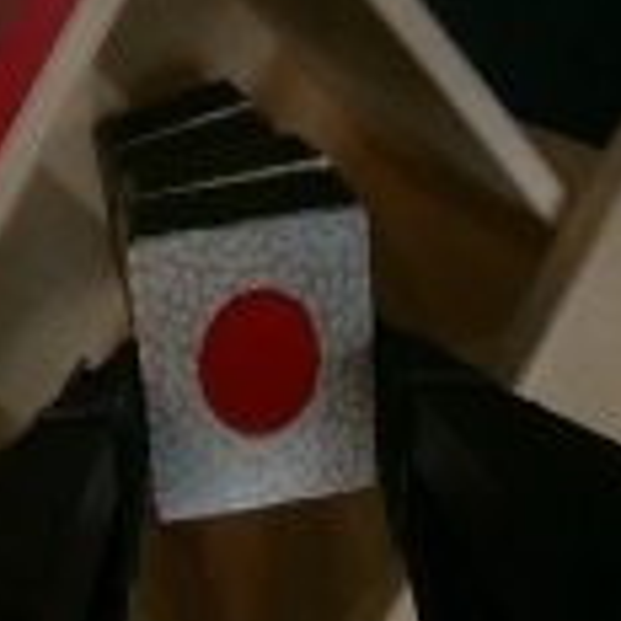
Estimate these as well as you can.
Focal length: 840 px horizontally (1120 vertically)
What's the depth to the sushi roll at (243, 334)? Roughly is fine. -> approx. 123 millimeters
I'm checking: the spot at pixel (591, 580) further than 38 millimeters from the camera? Write 1 for yes and 0 for no. -> 1
From where this photo was taken, how far away is the spot at pixel (157, 302)? Roughly is fine. -> approx. 120 millimeters
Compute the depth of the spot at pixel (586, 516) in camera coordinates. Roughly is fine. -> approx. 86 millimeters
The spot at pixel (157, 302) to the sushi roll at (243, 334), how far? Roughly is fine. -> approx. 13 millimeters
Tell me how far it is between the spot at pixel (591, 580) and the spot at pixel (259, 248). Roughly is fine. -> approx. 59 millimeters
Kindly provide the distance between the spot at pixel (115, 264) and the spot at pixel (586, 516). Roughly is fine. -> approx. 161 millimeters
Quick one: the spot at pixel (393, 505) or the spot at pixel (115, 264), which is farther out from the camera? -> the spot at pixel (115, 264)
